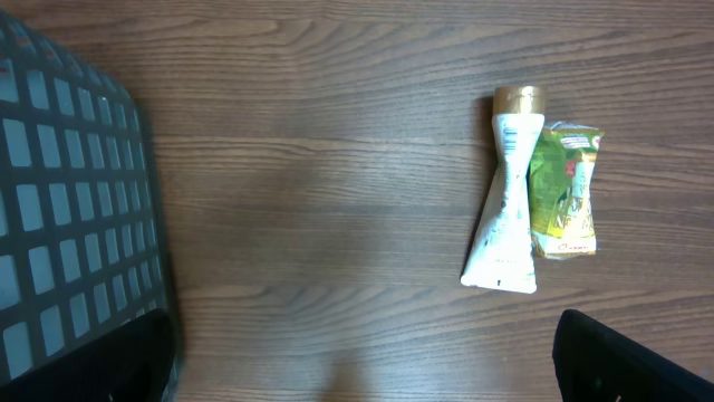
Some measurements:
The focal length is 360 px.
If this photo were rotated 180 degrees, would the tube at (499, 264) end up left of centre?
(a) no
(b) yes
(b) yes
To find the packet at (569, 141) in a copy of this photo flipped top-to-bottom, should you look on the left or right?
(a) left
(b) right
(b) right
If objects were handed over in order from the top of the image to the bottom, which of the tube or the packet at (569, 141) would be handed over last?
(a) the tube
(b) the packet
(a) the tube
